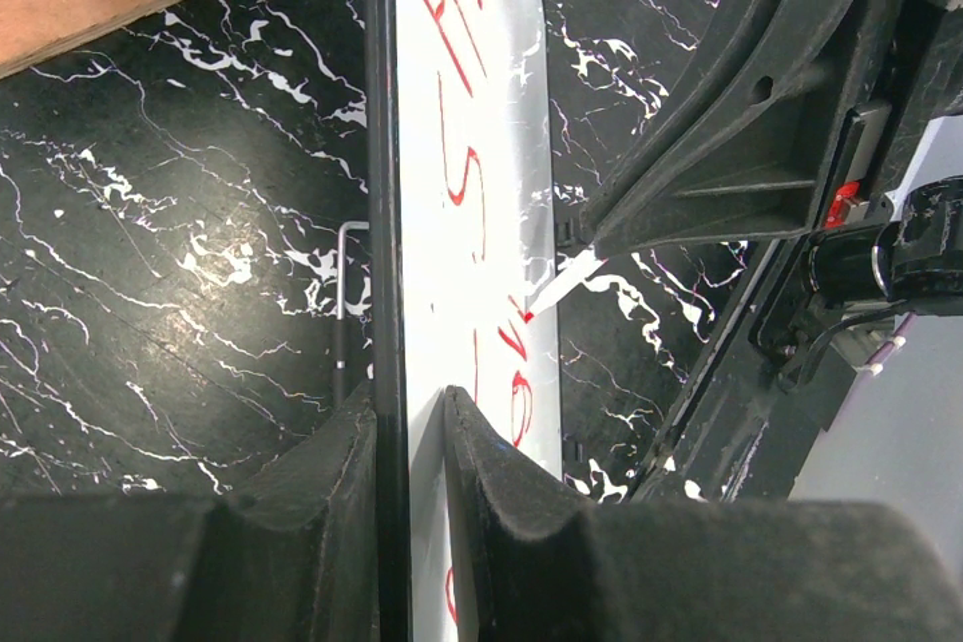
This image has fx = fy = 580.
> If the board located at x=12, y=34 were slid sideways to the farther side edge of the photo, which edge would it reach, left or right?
Right
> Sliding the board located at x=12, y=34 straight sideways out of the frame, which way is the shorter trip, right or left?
Left
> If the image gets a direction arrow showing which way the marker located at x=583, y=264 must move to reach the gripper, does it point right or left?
Left
